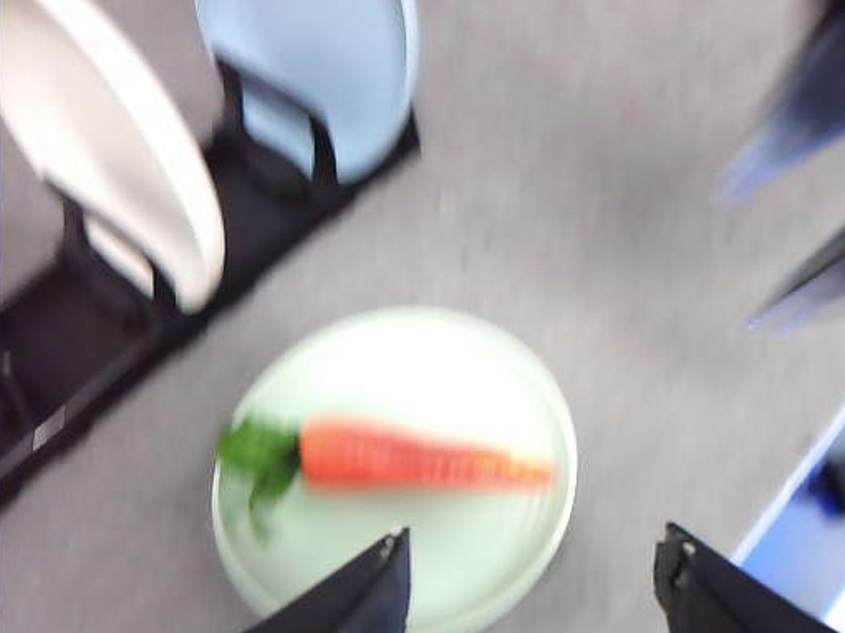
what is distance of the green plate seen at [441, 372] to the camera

18.8 in.

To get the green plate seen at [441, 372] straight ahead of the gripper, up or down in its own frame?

Down.

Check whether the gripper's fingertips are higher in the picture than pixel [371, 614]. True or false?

True.

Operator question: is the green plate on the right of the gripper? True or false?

False.

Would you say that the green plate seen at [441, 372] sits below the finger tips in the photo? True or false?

False.

